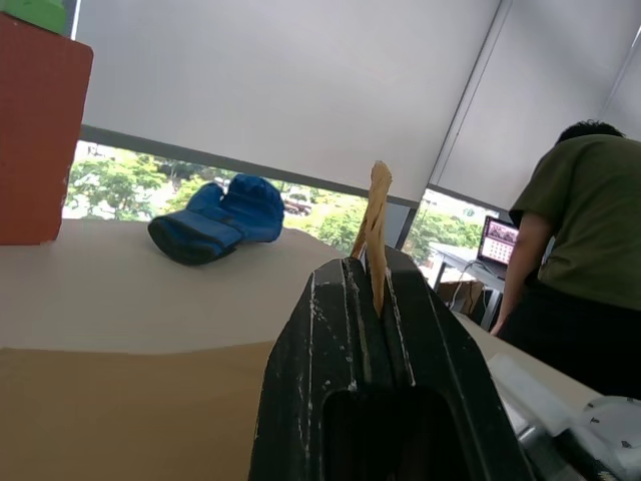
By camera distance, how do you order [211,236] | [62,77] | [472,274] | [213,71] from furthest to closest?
[472,274], [213,71], [211,236], [62,77]

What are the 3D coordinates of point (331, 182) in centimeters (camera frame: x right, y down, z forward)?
(3.1, -16.5, 110.7)

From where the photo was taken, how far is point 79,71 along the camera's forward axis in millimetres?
412

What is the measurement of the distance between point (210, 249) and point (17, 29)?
0.958ft

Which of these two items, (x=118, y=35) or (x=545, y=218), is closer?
(x=118, y=35)

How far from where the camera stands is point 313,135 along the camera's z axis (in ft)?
3.262

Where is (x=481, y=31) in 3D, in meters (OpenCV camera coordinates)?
(0.541, -0.708, 1.317)

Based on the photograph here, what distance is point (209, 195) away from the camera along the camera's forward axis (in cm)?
68.4

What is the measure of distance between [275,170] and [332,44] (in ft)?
1.060

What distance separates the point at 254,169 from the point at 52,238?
0.504 m

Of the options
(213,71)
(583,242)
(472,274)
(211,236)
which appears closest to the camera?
(211,236)

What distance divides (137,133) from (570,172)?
985mm

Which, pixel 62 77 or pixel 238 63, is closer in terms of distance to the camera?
pixel 62 77

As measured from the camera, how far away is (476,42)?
1.325 m

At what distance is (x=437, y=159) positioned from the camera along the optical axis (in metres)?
1.463

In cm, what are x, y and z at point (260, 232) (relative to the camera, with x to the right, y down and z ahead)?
(-10.0, -1.6, 67.7)

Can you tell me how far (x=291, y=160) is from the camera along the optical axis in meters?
0.979

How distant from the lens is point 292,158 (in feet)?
3.204

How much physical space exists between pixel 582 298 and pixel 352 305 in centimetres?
107.2

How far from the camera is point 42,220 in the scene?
17.52 inches

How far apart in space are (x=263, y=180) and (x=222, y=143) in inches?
7.57

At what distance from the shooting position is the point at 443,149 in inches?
57.53
